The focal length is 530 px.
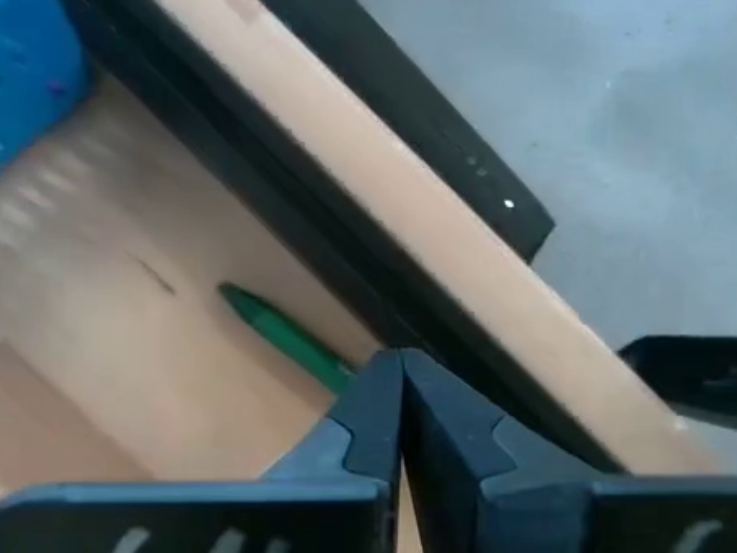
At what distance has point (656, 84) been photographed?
1.052 metres

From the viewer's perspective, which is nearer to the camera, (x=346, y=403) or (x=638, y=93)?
(x=346, y=403)

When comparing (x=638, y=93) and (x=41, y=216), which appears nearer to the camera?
(x=41, y=216)

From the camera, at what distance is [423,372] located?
0.091 meters

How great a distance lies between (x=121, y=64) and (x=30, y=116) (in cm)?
2.8

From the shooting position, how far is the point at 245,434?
0.143 meters

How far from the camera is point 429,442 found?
0.079 metres

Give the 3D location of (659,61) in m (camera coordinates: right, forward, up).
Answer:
(0.579, 1.059, 0.429)

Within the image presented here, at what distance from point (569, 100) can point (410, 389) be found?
107.9cm

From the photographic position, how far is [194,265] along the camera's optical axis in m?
0.147

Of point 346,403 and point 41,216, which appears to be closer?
point 346,403

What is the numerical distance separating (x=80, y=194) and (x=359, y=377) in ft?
0.352

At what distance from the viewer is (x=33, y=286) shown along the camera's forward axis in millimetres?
143

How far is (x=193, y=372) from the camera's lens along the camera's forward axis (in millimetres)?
144

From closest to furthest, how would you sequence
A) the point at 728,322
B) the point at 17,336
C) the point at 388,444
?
the point at 388,444, the point at 17,336, the point at 728,322

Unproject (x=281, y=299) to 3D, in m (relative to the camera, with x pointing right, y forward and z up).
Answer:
(-0.025, 0.148, -0.006)

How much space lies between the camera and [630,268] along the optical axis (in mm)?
996

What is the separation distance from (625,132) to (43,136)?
1091mm

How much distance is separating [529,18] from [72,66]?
42.75 inches

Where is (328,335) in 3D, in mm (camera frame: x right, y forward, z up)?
(-11, 148, -16)

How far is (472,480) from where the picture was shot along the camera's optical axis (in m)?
0.060

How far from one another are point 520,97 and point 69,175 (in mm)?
999

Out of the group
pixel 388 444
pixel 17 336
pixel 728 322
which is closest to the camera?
pixel 388 444
